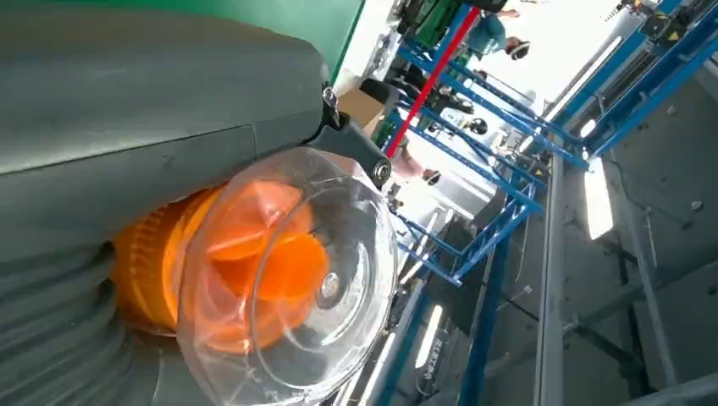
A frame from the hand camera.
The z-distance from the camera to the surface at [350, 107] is 107 centimetres.
